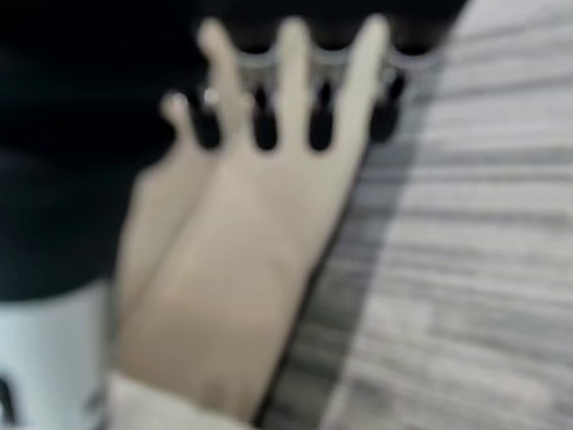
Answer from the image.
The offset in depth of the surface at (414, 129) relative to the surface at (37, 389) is 573 mm.
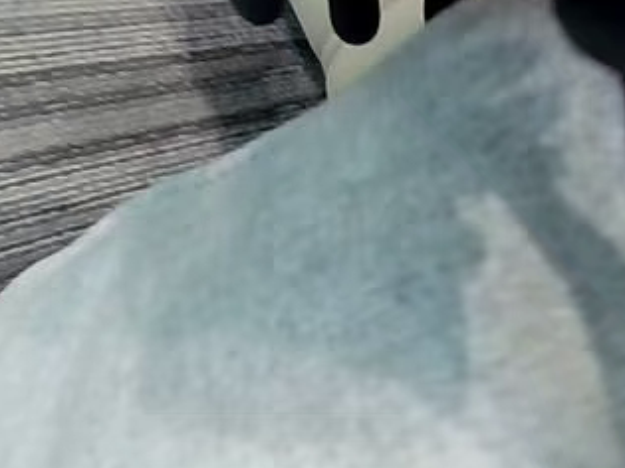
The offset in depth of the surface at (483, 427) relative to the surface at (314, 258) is -23 mm.
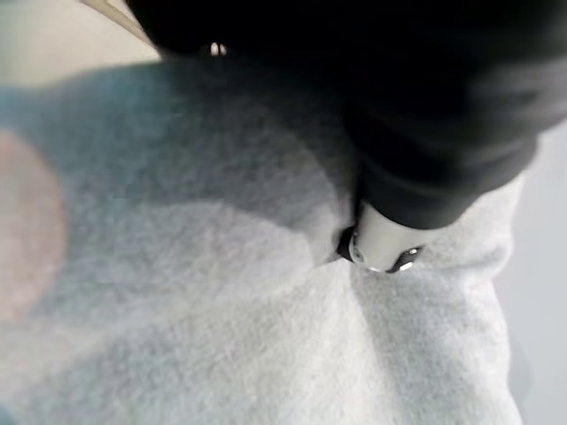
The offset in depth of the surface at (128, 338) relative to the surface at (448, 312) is -28 mm.
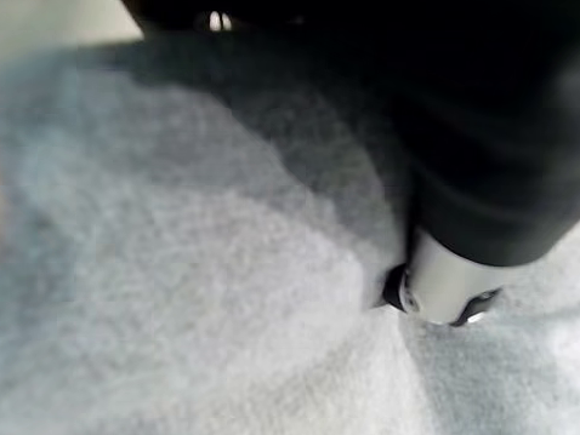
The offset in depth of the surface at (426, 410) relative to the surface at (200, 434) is 26 mm.
